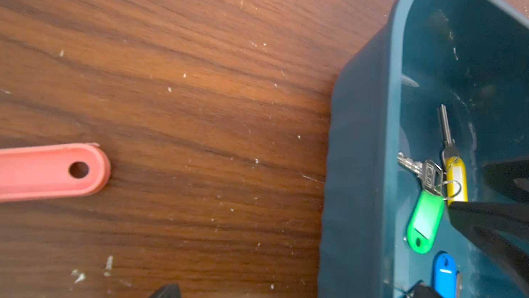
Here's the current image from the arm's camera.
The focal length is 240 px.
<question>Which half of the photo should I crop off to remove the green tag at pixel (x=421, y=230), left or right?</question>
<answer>right</answer>
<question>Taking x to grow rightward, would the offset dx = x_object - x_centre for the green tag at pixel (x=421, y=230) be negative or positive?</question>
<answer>positive</answer>
